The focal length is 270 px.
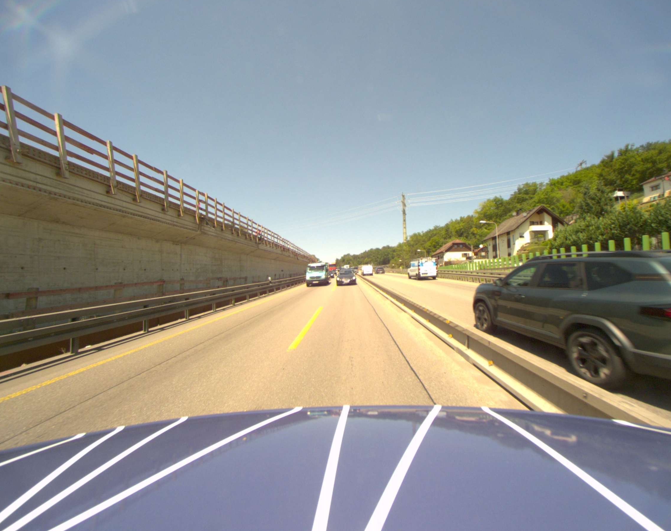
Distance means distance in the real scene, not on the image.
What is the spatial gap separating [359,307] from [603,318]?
8.72m

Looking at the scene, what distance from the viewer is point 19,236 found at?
7967 millimetres

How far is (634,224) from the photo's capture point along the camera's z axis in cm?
1720

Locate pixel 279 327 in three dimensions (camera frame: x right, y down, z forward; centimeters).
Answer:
(-166, 186, 811)

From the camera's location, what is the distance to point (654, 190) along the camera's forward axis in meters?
53.2

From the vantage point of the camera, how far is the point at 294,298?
1665 cm

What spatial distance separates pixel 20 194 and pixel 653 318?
39.7 feet

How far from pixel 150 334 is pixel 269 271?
955 inches

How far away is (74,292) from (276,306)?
22.9 feet

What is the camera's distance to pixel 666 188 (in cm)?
5091

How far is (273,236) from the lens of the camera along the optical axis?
30.2 m

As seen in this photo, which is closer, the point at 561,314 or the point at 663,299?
the point at 663,299

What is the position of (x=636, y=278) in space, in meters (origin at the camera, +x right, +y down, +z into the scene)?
(3.22, 0.14, 2.75)

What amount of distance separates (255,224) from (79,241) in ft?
49.4

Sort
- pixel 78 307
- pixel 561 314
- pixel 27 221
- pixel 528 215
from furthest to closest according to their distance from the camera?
pixel 528 215
pixel 78 307
pixel 27 221
pixel 561 314

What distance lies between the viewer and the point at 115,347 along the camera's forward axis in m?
6.94

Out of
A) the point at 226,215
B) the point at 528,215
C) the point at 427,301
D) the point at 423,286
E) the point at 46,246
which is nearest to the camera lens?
the point at 46,246

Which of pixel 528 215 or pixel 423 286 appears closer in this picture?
pixel 423 286

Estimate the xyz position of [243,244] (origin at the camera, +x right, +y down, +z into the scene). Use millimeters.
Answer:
(-7186, -1639, 21587)

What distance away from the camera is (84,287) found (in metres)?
9.77

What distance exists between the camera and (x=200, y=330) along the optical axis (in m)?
8.44

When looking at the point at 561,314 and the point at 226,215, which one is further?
the point at 226,215

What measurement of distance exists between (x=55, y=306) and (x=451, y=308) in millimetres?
13390
